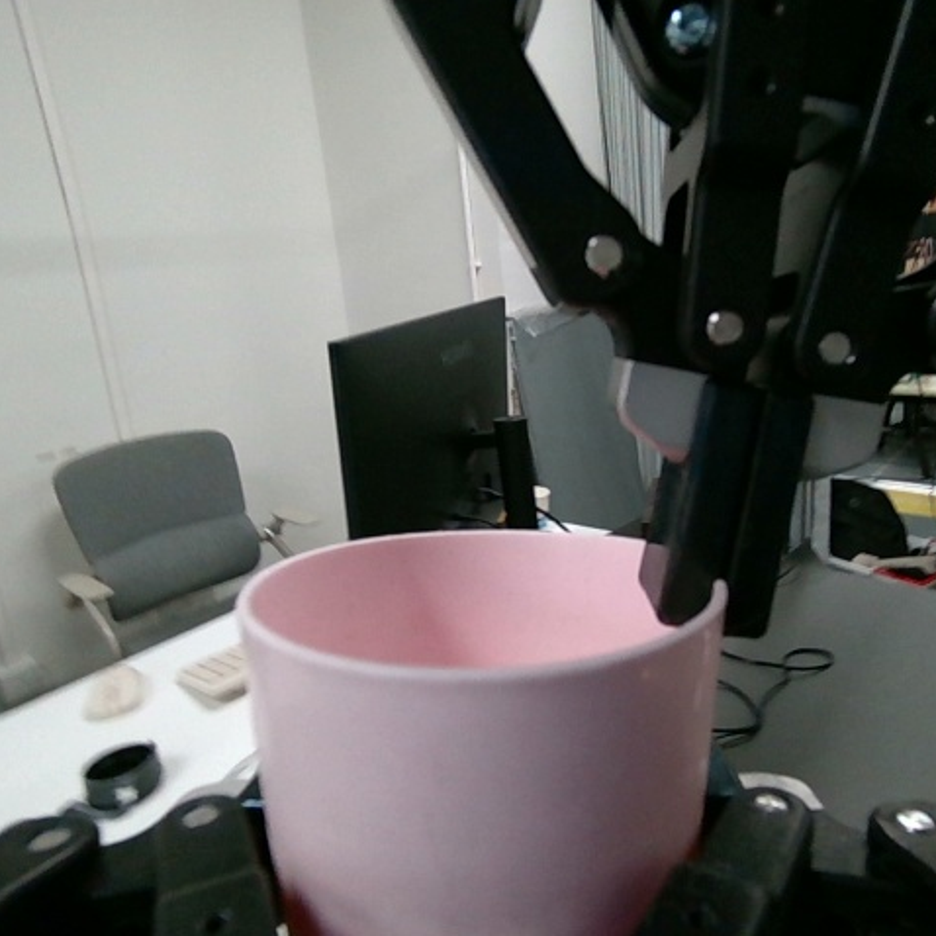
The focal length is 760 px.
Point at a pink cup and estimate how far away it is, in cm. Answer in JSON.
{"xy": [484, 721], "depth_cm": 8.1}
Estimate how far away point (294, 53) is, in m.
2.380
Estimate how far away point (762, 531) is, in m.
0.114
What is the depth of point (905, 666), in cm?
92.7
